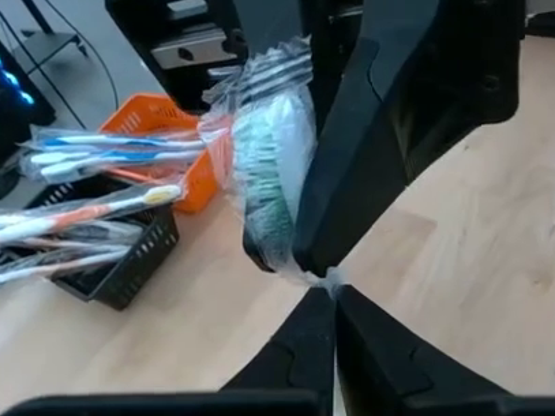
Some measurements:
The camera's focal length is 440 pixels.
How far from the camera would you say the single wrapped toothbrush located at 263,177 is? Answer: Depth: 9.5 cm.
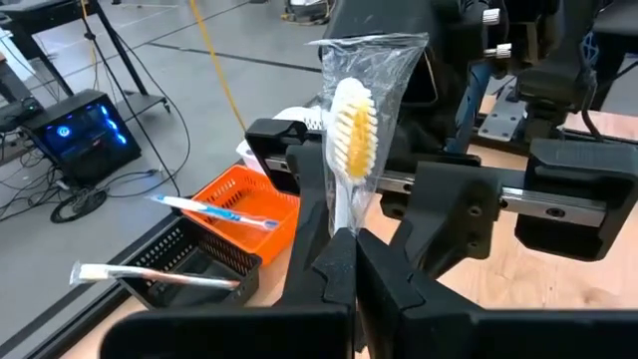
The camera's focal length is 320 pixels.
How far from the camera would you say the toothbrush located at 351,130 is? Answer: Depth: 11.2 cm.
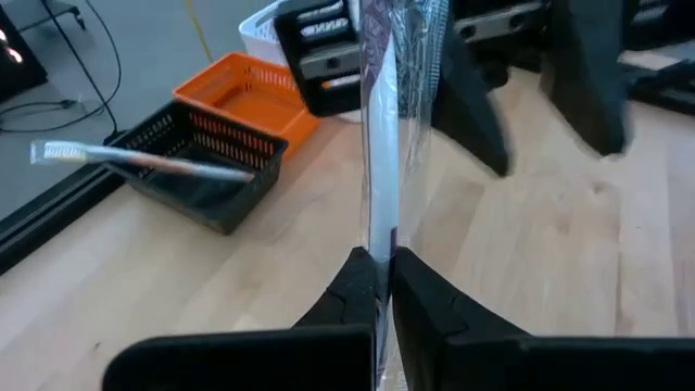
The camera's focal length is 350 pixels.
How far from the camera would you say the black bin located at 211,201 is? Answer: Depth: 36.9 cm.
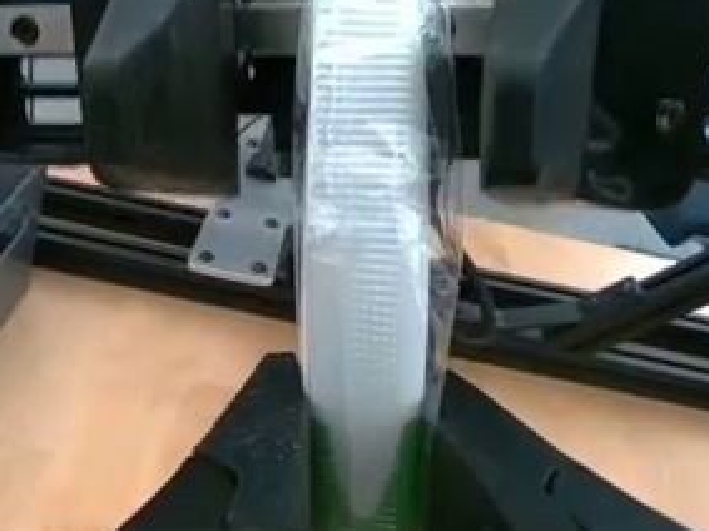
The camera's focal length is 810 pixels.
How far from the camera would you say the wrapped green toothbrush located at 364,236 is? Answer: Depth: 8.2 cm.
